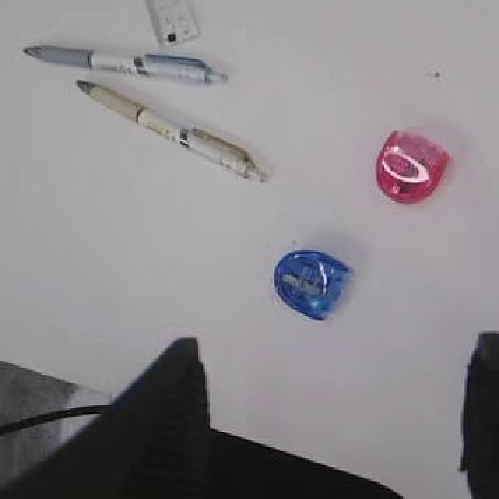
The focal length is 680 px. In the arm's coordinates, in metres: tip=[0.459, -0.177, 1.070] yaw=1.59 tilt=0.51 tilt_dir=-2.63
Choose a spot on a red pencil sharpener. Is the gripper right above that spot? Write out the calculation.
Red pencil sharpener: pixel (411, 164)
Where the gripper would land: (448, 264)
Gap right in the picture ~ -0.020 m
Gap up in the picture ~ 0.058 m
Picture right, in the arm's axes = (cos(yaw), sin(yaw)) = (cos(1.59), sin(1.59)) = (-0.019, 1.000)
Picture up, in the arm's axes = (-sin(yaw), cos(yaw)) = (-1.000, -0.019)
Move = gap right * picture right + gap up * picture up = -0.020 * (-0.019, 1.000) + 0.058 * (-1.000, -0.019) = (-0.058, -0.021) m
New position = tip + move = (0.459, -0.177) + (-0.058, -0.021) = (0.401, -0.198) m
Distance to move = sqrt((-0.058)**2 + (-0.021)**2) = 0.062 m
Lined up (within 0.02 m)? 0.062 >= 0.02, so no
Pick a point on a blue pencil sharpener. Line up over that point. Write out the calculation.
Blue pencil sharpener: pixel (309, 278)
Where the gripper would land: (448, 264)
Gap right in the picture ~ -0.079 m
Gap up in the picture ~ -0.007 m
Picture right, in the arm's axes = (cos(yaw), sin(yaw)) = (cos(1.59), sin(1.59)) = (-0.019, 1.000)
Picture up, in the arm's axes = (-sin(yaw), cos(yaw)) = (-1.000, -0.019)
Move = gap right * picture right + gap up * picture up = -0.079 * (-0.019, 1.000) + (-0.007) * (-1.000, -0.019) = (0.009, -0.079) m
New position = tip + move = (0.459, -0.177) + (0.009, -0.079) = (0.468, -0.256) m
Distance to move = sqrt(0.009**2 + (-0.079)**2) = 0.080 m
Lined up already (within 0.02 m)? 0.080 >= 0.02, so no
